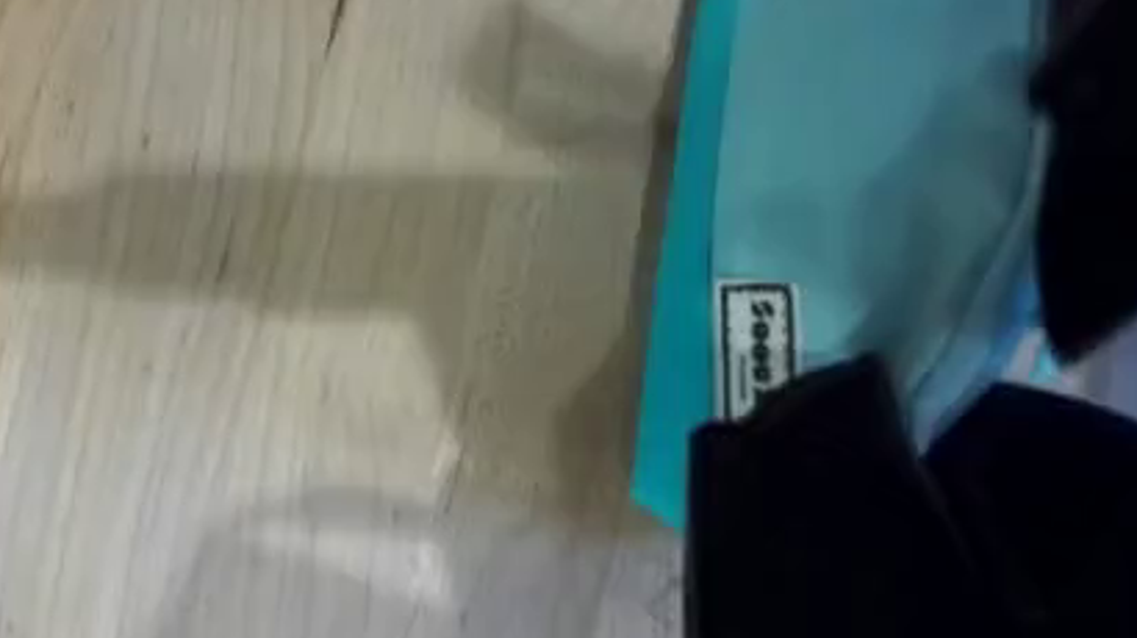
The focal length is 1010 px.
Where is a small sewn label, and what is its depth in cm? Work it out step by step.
Position in the image: (755, 353)
Edge pixels: (716, 349), (797, 349)
Apparent size = 797 - 716 = 81 px
Real size: about 1.7 cm
Depth = focal length * real size / apparent size = 1010 * 1.7 / 81 = 21.2 cm
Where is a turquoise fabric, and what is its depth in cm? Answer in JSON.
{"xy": [897, 104], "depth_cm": 19.8}
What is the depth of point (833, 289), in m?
0.20
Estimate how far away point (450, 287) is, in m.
0.25
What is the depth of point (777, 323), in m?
0.20
